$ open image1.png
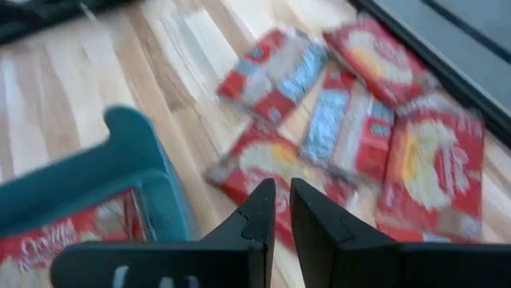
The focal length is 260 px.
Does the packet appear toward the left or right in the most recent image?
right
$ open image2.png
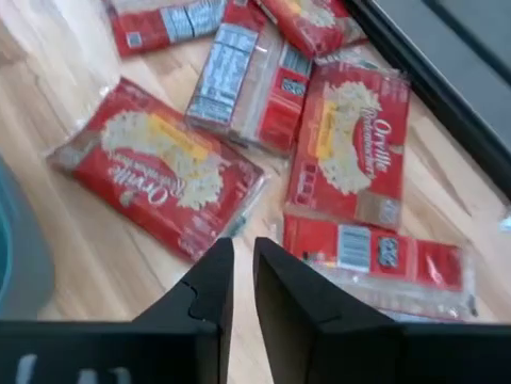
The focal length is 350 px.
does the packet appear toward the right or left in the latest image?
left
